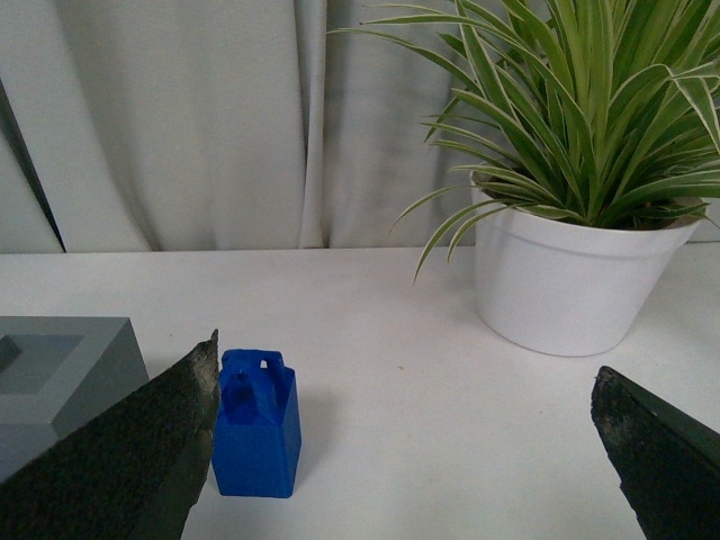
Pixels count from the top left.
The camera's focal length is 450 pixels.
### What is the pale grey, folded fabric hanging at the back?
A curtain

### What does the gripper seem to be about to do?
Pick up the small blue object

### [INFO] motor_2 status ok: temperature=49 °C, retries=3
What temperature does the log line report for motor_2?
49 °C

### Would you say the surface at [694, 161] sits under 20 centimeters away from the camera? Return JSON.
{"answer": false}

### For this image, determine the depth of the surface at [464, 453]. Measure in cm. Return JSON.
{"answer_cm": 30.6}

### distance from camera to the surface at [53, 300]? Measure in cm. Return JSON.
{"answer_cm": 47.2}

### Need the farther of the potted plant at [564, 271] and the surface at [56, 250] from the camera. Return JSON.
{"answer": "surface at [56, 250]"}

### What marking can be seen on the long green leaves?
They have pale, creamy stripes along their edges.

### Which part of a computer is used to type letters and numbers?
The keyboard

